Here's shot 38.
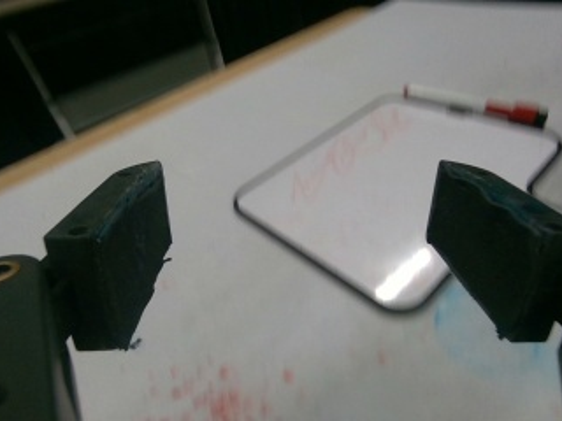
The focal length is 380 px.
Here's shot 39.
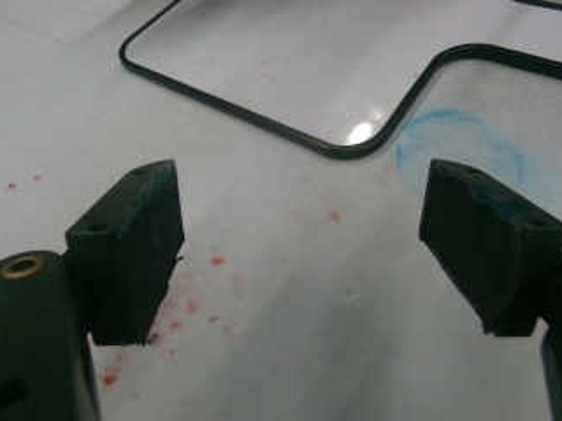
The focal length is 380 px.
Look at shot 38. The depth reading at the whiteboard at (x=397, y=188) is 26.1 centimetres.
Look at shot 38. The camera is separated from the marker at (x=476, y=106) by 32.5 centimetres.
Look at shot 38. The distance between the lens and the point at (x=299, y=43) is 57.0 centimetres.
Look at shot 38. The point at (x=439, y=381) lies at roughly 16.6 centimetres from the camera.
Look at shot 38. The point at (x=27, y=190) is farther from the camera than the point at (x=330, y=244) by 13.3 centimetres.
